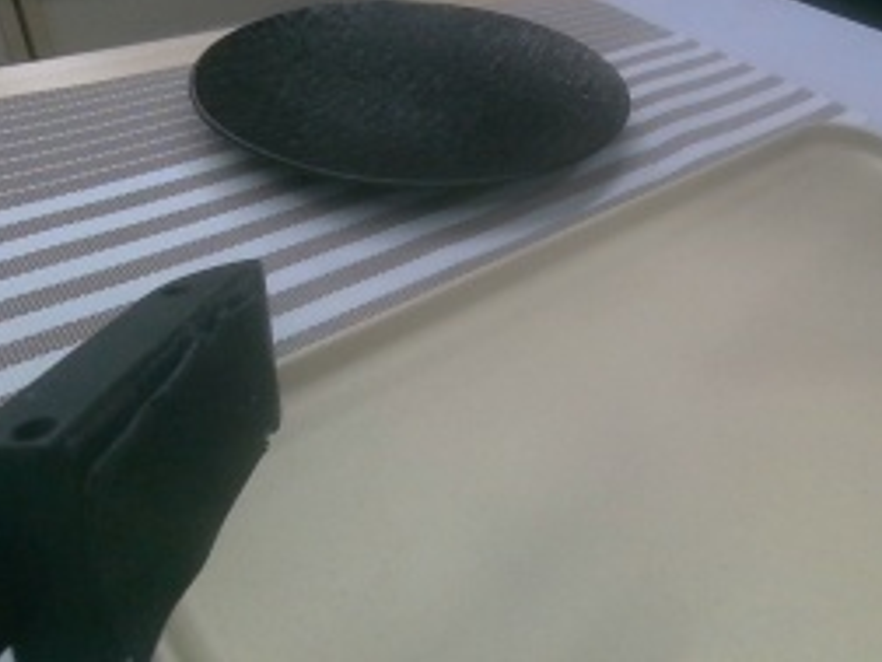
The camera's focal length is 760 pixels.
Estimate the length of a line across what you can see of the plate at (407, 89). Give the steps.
Actual size ≈ 20.4 cm
Edge pixels: (190, 94), (628, 94)
Size in the image = 628 - 190 = 438 px
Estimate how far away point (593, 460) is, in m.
0.221
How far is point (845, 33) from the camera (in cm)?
56.8
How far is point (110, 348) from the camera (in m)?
0.069
